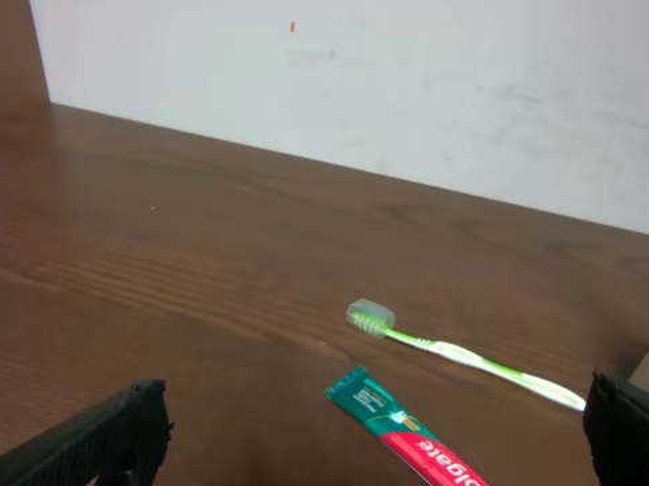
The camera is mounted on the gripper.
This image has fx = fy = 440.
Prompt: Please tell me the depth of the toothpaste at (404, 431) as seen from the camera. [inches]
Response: Approx. 10.3 in.

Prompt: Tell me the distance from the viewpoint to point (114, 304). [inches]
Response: Approx. 13.8 in.

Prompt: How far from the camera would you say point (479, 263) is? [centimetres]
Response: Approx. 45.7 cm.

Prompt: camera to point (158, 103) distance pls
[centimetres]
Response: Approx. 65.2 cm.

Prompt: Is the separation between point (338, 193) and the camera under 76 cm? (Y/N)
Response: Y.

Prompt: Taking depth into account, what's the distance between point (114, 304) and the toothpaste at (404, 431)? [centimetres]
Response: Approx. 23.6 cm.

